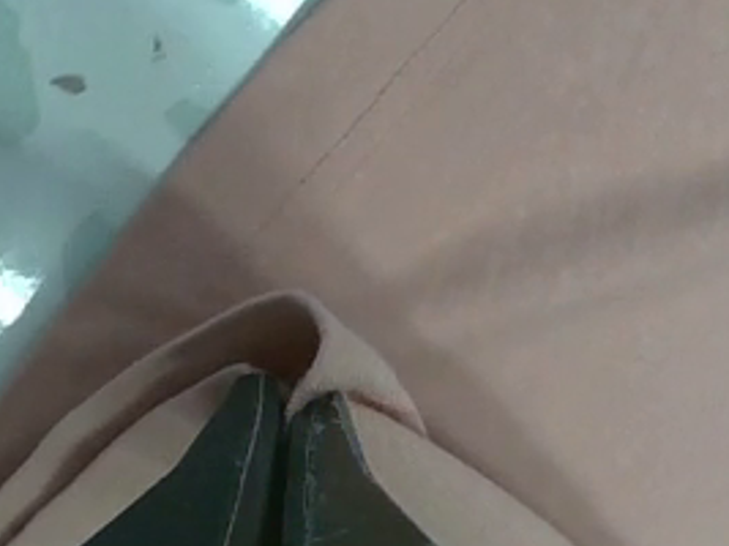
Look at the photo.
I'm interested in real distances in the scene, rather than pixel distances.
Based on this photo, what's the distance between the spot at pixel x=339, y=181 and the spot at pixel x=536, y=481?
0.091 meters.
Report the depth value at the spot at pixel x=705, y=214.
0.227 meters.
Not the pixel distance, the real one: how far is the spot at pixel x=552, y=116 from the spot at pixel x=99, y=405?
0.098 meters.
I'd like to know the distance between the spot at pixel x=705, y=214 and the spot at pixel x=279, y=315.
0.099 meters.
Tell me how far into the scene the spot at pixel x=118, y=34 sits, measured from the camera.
0.163 meters.
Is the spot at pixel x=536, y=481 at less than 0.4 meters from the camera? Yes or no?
Yes.
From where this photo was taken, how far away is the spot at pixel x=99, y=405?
0.178 meters.
